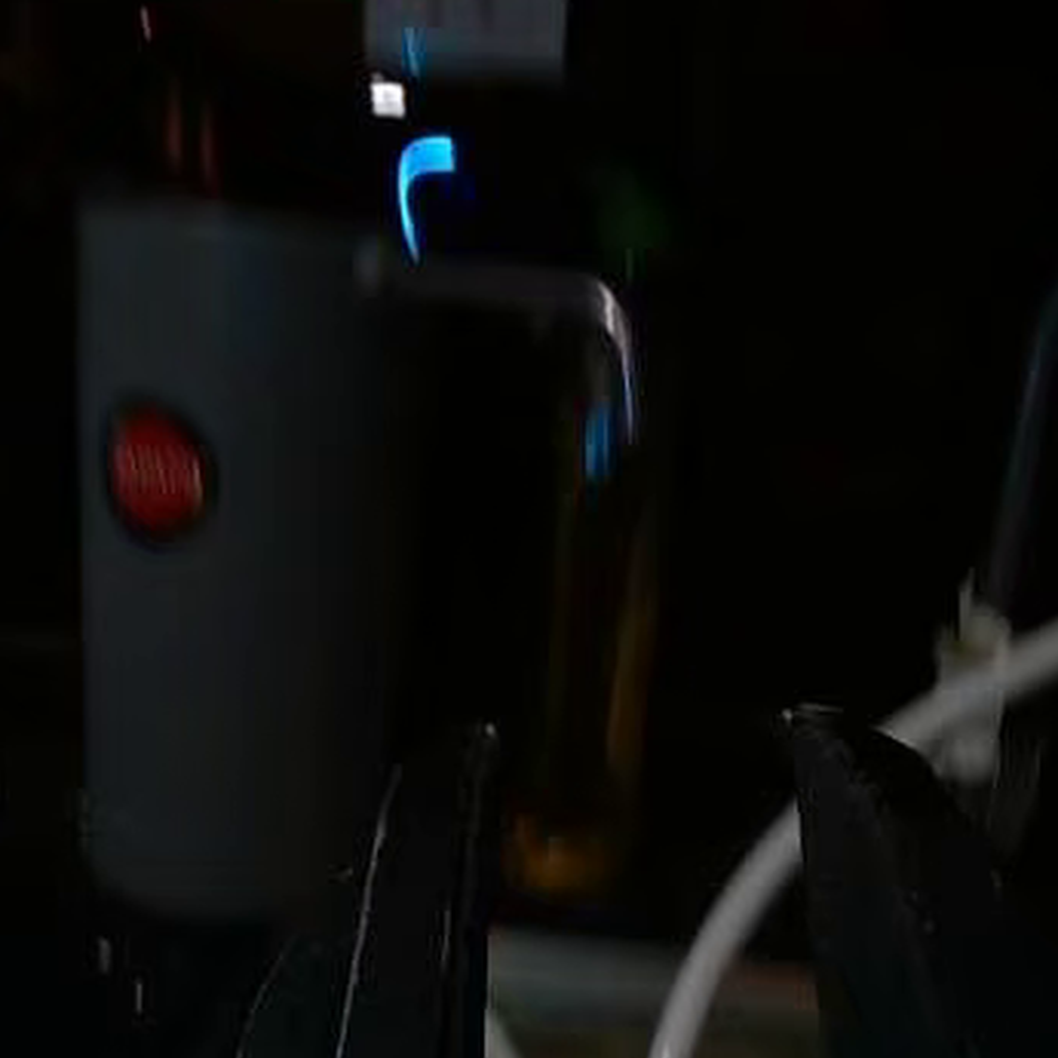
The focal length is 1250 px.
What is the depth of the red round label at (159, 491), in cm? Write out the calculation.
Physical size ≈ 4.1 cm
Endpoints: (159, 412), (159, 538)
Apparent size = 538 - 412 = 126 px
Depth = focal length · physical size / apparent size = 1250 · 4.1 / 126 = 40.7 cm
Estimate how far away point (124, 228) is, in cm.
39.7
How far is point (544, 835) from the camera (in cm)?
49.4
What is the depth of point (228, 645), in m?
0.415
